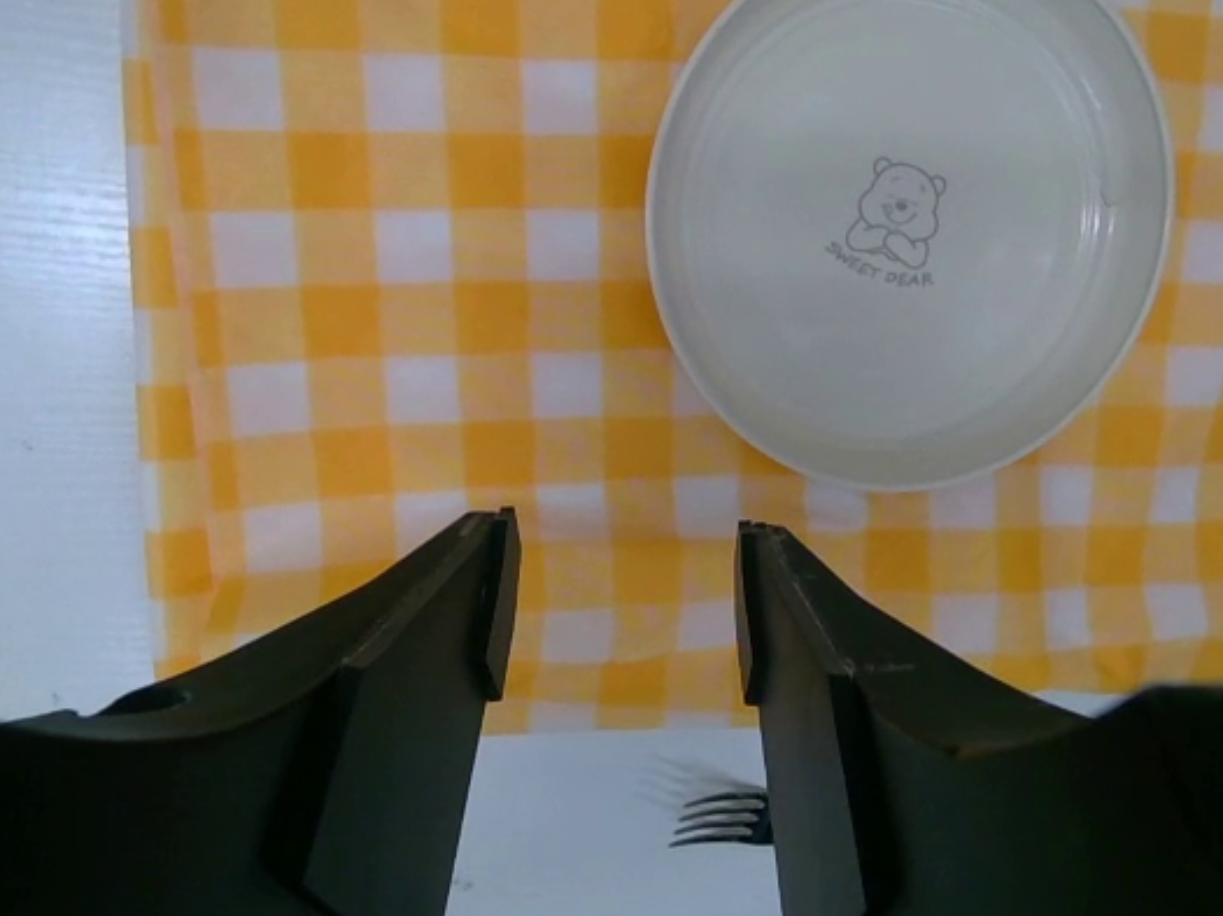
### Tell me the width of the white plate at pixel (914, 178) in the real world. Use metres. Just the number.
0.196

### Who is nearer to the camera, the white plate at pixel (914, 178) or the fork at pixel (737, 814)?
white plate

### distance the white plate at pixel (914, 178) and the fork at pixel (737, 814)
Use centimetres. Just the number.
27.3

